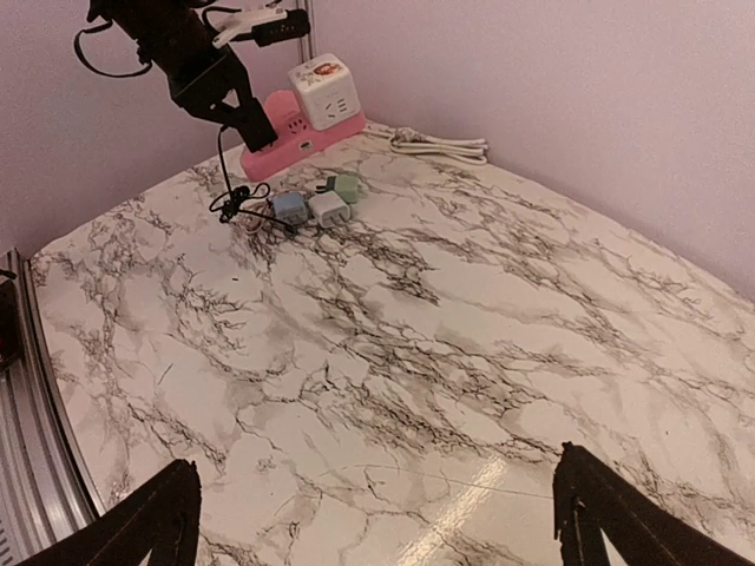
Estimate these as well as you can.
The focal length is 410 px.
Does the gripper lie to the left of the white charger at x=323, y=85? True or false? false
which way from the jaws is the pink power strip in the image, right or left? left
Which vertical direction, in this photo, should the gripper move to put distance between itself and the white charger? down
